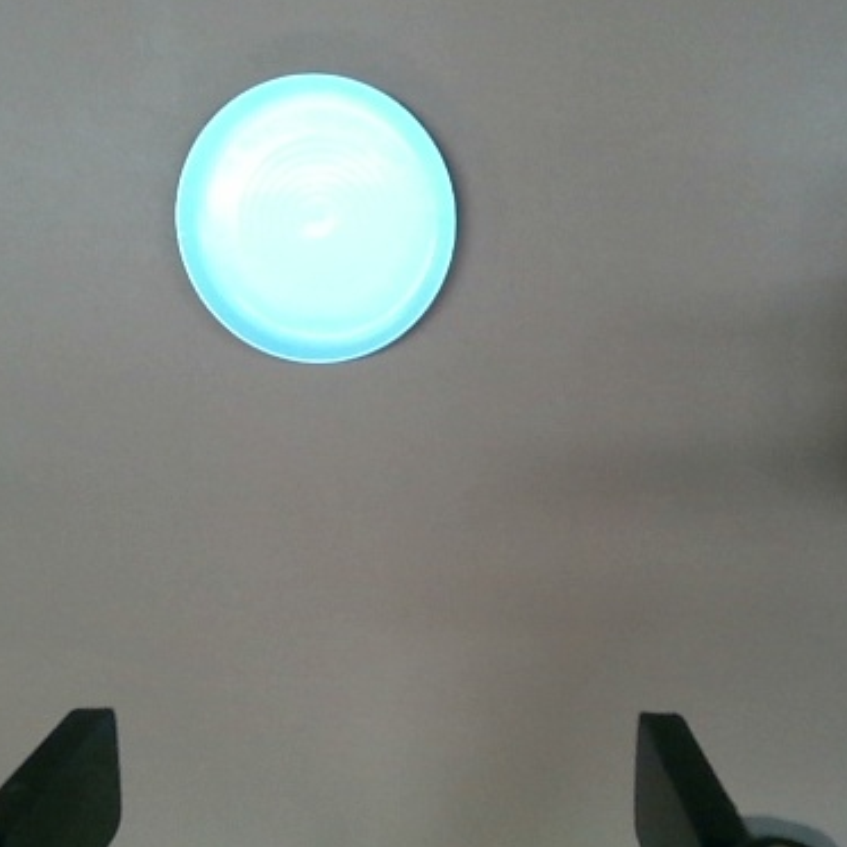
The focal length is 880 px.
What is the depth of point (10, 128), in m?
0.587
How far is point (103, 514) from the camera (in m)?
0.647
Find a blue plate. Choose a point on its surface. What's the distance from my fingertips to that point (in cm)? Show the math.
Where the fingertips would meet: pixel (376, 762), depth ≈ 16.4 cm
Blue plate: pixel (316, 198), depth ≈ 58.0 cm
Forward = object depth - fingertip depth = 58.0 - 16.4 = 41.6 cm
Right of the fingertips ≈ -6.5 cm
Down from the fingertips ≈ -21.5 cm
Straight-line distance = √(forward² + right² + down²) = √(41.6² + (-6.5)² + (-21.5)²) = 47.3 cm
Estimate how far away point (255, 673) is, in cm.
67.0
